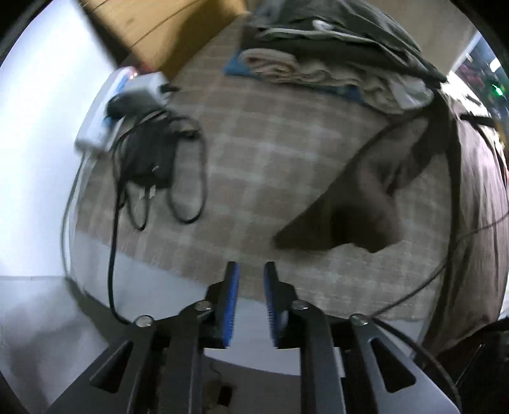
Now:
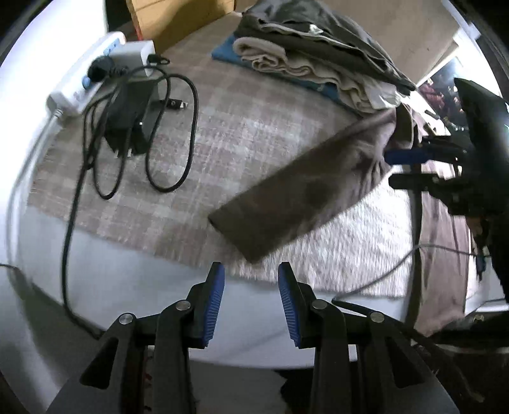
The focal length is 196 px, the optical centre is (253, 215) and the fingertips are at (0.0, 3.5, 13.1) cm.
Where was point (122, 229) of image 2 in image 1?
[154, 254]
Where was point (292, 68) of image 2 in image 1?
[306, 74]
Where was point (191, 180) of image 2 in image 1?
[209, 211]
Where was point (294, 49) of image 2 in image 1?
[304, 52]
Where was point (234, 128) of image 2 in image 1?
[249, 154]
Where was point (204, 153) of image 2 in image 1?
[220, 184]
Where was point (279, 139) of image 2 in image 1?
[297, 161]
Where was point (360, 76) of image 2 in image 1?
[383, 72]
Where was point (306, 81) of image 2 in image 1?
[325, 85]
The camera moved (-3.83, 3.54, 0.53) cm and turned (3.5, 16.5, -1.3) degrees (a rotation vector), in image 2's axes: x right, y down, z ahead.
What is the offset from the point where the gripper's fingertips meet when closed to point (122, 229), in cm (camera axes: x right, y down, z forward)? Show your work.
In image 1: (154, 254)
Lens distortion: too large to triangulate
Depth ≈ 13.6 cm
Right of the camera ≈ -10.9 cm
Down from the camera ≈ 1.2 cm
Offset = (right, down, depth) - fingertips = (-10.9, 1.2, 13.6) - (0.0, 3.5, 13.1) = (-10.9, -2.3, 0.5) cm
If I closed now, would that point be between the fingertips? no
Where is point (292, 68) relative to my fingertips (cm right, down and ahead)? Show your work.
In image 1: (306, 74)
Lens distortion: large, but it has little effect on this depth
Corrected for the turn = (306, 74) rotated by (-3.5, -16.5, 1.3) degrees = (250, 96)
Disparity in x = 250 - 292 = -42 px
Pixels from centre = 250 - 253 = -3 px
Depth = (focal length · move right - pixels from centre · move ahead) / disparity = (196 · (-3.83) - (-3) · 0.53) / (-42) = (-750.68 - (-1.59)) / (-42) = -749.09 / (-42) = 17.8 cm
Right of the camera ≈ 4.6 cm
Down from the camera ≈ -17.1 cm
Offset = (right, down, depth) - fingertips = (4.6, -17.1, 17.8) - (0.0, 3.5, 13.1) = (4.6, -20.6, 4.7) cm
If I closed now, would that point be between the fingertips? no
